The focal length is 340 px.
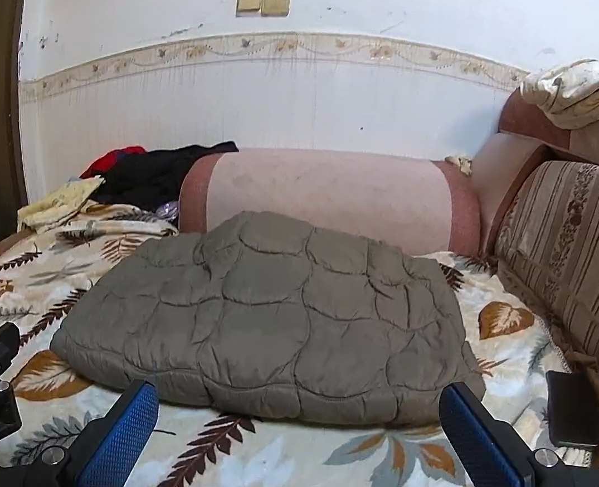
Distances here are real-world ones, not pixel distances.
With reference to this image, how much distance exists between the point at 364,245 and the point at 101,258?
0.59 metres

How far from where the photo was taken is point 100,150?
3.722 ft

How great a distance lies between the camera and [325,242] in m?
0.50

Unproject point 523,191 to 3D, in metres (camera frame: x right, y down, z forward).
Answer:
(0.570, -0.150, 0.737)

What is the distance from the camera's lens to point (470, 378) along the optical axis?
316mm

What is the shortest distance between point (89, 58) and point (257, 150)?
0.82 m

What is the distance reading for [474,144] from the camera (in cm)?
102.3

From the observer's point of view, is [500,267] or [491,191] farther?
[491,191]

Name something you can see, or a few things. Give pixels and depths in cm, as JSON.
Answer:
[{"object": "garment", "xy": [271, 322], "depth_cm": 36.1}]

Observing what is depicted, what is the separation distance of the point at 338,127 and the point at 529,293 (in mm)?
743

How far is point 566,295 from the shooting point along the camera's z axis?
0.51m

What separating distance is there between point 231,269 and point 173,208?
0.61 meters

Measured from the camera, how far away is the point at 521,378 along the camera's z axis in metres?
0.40

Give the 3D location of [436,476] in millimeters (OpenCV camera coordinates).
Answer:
(141, 233, 269)

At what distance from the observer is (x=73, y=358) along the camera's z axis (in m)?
0.33

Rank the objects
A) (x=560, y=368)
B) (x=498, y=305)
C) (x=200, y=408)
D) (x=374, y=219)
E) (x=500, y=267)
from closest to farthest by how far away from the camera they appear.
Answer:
(x=200, y=408) < (x=560, y=368) < (x=498, y=305) < (x=500, y=267) < (x=374, y=219)

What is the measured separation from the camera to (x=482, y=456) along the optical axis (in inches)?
2.85

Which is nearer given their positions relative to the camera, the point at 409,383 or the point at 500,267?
the point at 409,383
